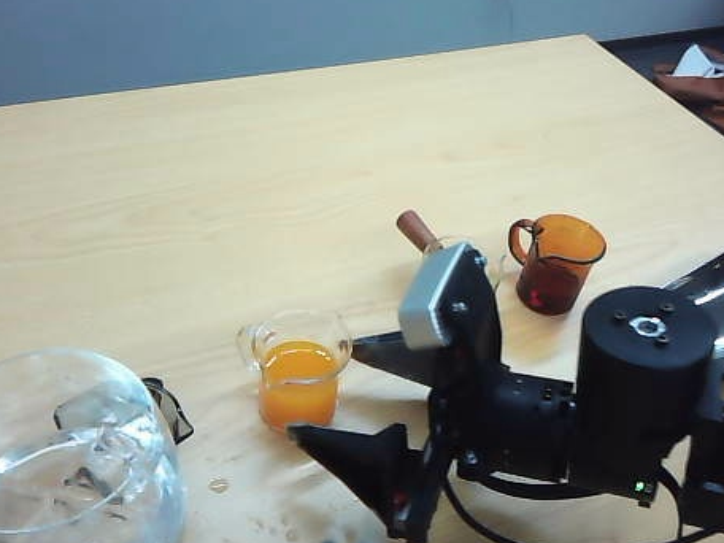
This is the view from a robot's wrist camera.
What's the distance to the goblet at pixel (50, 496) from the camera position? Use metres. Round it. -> Around 0.24m
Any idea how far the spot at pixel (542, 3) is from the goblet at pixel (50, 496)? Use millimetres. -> Around 2515mm
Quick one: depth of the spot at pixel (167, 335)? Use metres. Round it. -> Around 0.51m
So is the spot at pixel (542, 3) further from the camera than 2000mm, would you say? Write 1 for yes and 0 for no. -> 1
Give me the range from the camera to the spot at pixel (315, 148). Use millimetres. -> Around 700mm
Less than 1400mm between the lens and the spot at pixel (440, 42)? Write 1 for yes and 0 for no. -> 0
